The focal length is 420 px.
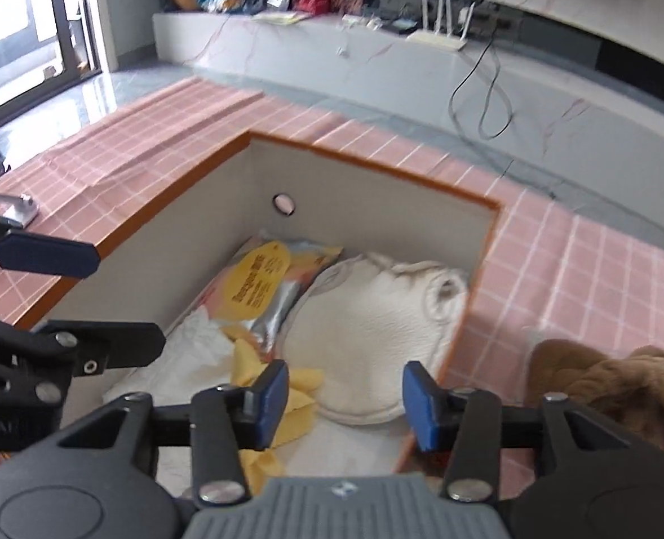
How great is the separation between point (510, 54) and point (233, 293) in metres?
1.426

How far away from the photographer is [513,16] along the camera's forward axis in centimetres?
123.1

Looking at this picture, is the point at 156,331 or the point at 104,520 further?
the point at 156,331

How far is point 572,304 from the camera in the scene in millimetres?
360

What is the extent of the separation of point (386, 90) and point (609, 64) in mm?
851

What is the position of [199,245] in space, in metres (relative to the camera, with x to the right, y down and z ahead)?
(-0.109, -0.020, 0.337)

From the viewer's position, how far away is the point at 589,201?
3.883 ft

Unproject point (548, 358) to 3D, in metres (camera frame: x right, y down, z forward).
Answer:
(0.151, 0.063, 0.264)

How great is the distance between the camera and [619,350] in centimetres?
32.0

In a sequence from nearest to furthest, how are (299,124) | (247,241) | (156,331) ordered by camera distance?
(156,331) < (247,241) < (299,124)

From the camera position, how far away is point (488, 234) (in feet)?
0.917

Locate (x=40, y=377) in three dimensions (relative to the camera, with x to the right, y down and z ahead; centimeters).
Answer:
(-7.5, 2.7, 8.7)

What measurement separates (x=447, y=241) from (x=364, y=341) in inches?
3.90

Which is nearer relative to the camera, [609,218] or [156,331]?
[156,331]

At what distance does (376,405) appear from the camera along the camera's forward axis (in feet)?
0.886

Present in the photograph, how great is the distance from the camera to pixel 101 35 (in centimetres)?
189.4

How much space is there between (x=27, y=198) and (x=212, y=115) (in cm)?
31.3

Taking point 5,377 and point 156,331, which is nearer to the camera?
point 5,377

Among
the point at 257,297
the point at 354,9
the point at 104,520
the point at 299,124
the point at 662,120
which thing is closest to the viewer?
the point at 104,520

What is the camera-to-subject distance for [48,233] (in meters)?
0.423

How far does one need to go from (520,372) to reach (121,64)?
2662 mm

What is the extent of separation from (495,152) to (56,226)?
134.4cm

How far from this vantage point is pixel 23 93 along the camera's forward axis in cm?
178.0
